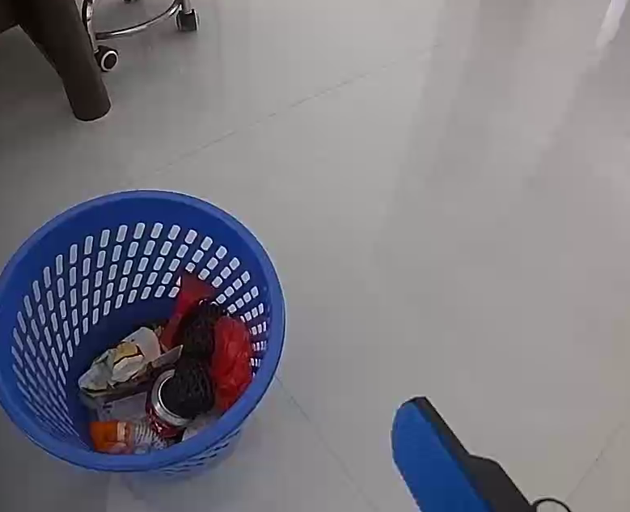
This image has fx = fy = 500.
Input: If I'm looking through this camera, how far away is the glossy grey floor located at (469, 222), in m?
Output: 0.808
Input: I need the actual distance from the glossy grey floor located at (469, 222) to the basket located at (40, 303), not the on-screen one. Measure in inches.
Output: 25.9
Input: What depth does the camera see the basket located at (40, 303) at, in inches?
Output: 16.6
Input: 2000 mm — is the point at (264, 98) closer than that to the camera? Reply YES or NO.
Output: YES
